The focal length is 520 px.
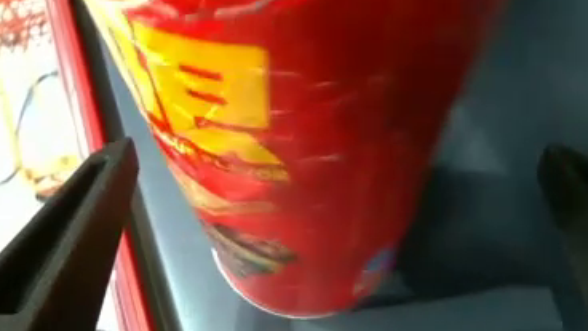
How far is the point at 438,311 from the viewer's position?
18.0 centimetres

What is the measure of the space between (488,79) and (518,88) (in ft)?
0.04

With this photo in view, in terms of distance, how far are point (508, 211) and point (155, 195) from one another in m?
0.14

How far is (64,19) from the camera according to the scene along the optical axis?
0.833ft

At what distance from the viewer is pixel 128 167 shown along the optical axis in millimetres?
119

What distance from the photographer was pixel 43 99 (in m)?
1.30

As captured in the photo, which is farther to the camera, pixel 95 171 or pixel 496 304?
pixel 496 304

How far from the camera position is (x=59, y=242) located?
9.3cm

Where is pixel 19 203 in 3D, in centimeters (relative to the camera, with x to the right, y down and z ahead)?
(-60.9, 8.7, 117.2)

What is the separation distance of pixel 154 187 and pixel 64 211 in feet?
0.39

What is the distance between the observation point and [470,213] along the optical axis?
0.646ft

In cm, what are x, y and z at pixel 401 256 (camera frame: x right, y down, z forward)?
(4.0, 3.4, 19.0)

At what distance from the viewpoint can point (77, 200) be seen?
102mm

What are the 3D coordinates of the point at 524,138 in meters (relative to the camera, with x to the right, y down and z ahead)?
(0.095, -0.011, 0.211)

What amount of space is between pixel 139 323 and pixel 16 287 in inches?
4.45

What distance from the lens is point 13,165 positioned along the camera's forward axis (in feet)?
3.99

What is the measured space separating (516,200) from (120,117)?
17.1 centimetres

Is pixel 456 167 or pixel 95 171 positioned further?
pixel 456 167

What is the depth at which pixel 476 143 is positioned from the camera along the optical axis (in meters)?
0.21
